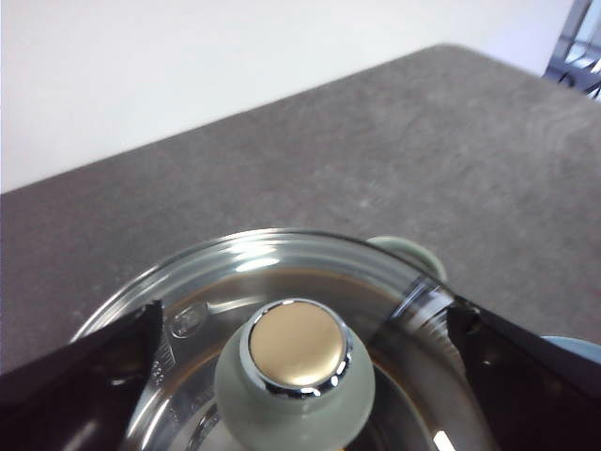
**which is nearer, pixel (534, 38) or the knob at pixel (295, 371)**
The knob at pixel (295, 371).

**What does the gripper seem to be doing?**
Grasping or releasing a lid by its knob

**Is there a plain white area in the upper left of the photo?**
Yes, there is.

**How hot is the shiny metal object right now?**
I can't tell its temperature from a photo.

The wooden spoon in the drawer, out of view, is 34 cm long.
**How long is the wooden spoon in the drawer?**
The wooden spoon is 34 cm long.

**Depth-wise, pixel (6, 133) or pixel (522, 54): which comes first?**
Pixel (6, 133).

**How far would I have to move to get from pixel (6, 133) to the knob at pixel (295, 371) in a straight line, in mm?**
514 mm.

